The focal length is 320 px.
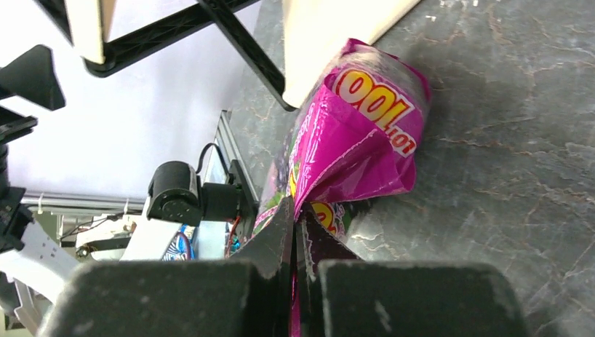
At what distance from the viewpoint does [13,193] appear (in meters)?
0.41

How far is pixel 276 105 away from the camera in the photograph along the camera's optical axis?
0.46 m

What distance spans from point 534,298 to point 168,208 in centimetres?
42.0

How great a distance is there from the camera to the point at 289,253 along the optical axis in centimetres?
8.3

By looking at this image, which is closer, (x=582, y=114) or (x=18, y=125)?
(x=582, y=114)

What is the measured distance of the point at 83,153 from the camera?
2.279 ft

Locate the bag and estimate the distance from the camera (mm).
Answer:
(356,139), 123 mm

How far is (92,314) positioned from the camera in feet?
0.10

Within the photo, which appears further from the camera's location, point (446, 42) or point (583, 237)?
point (446, 42)

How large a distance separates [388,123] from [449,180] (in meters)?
0.09

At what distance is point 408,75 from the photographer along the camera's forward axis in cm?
17.3

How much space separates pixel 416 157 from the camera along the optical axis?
8.64 inches

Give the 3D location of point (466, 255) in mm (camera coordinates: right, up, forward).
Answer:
(97, -50, 178)

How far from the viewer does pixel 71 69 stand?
23.68 inches

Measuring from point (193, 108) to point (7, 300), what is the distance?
1.676 ft

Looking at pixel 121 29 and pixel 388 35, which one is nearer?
pixel 388 35

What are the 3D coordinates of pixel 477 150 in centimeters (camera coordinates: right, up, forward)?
(10.4, 1.0, 18.0)

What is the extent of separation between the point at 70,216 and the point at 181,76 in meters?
0.43
